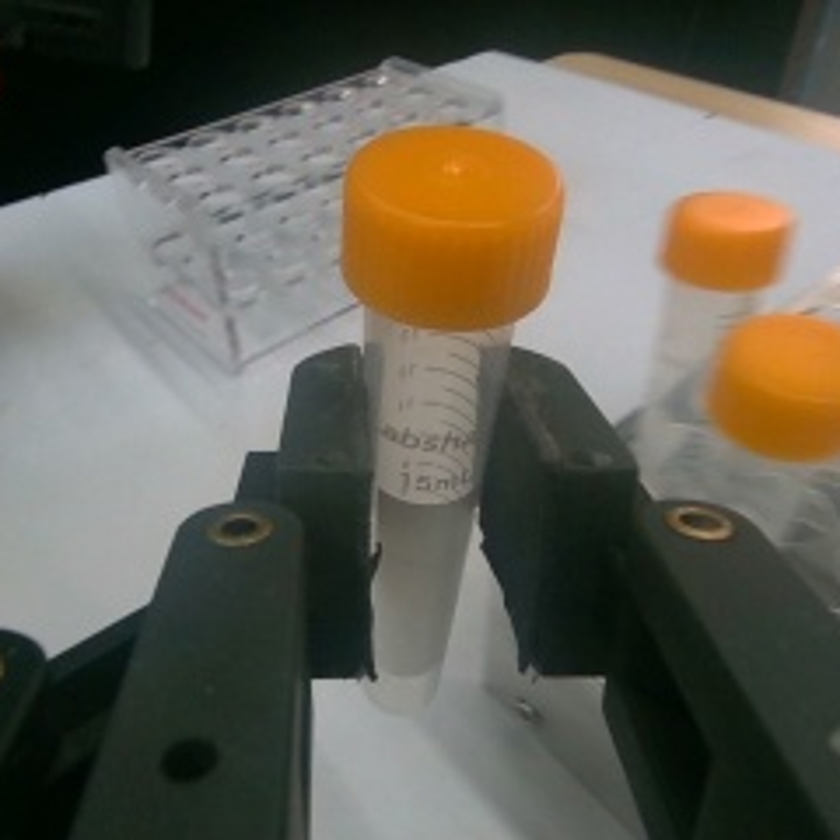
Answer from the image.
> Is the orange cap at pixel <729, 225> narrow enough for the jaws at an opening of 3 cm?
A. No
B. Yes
B
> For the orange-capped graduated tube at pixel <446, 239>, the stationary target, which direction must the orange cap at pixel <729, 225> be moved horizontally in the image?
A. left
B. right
A
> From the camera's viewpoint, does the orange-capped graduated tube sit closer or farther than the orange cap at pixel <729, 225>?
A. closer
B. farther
A
